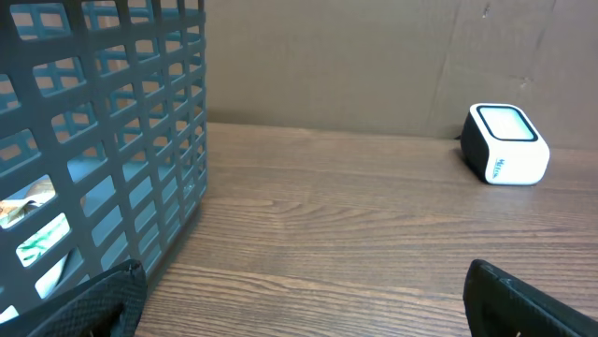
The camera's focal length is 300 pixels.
Query: how far is the grey basket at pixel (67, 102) away from the gripper tips
I need it in centimetres.
Result: ~12.7 cm
